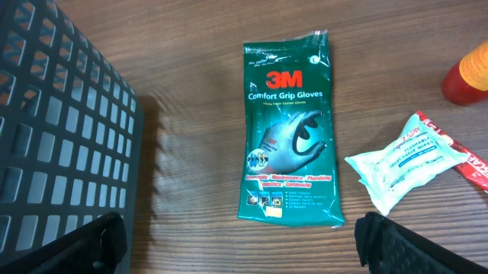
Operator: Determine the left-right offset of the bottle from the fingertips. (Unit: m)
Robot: 0.279 to the right
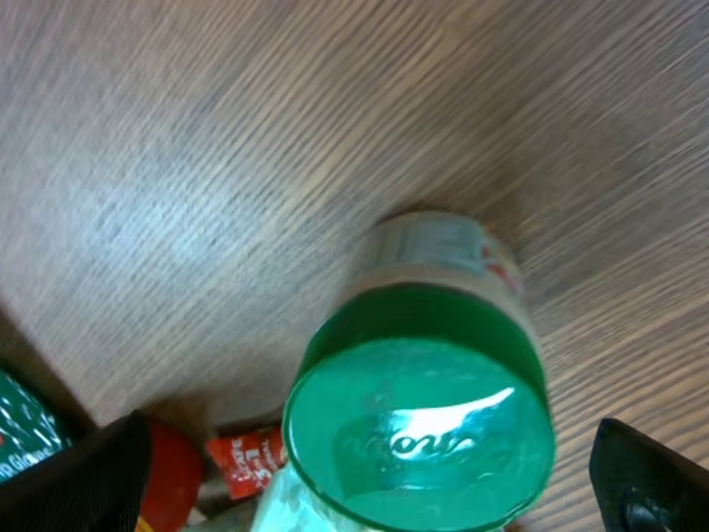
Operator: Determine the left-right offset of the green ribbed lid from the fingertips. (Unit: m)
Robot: 0.012 to the right
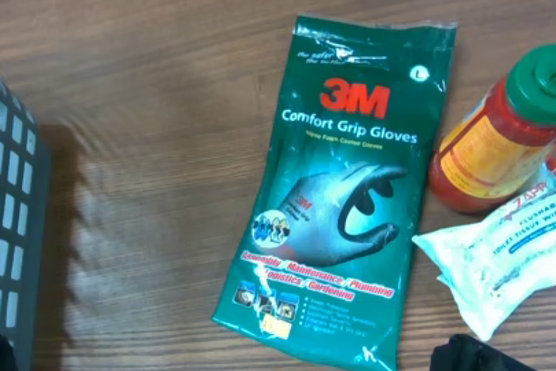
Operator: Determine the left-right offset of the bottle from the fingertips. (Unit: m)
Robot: 0.156 to the right
